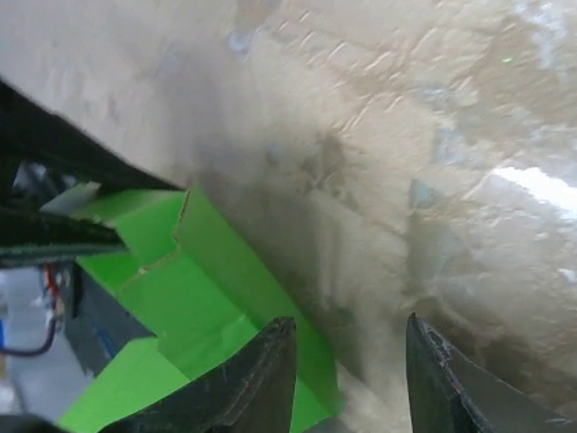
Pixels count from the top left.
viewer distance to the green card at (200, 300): 0.14 m
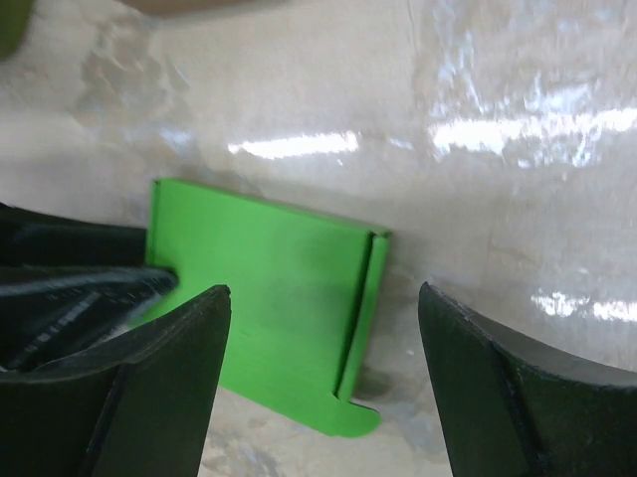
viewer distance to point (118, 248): 0.22 m
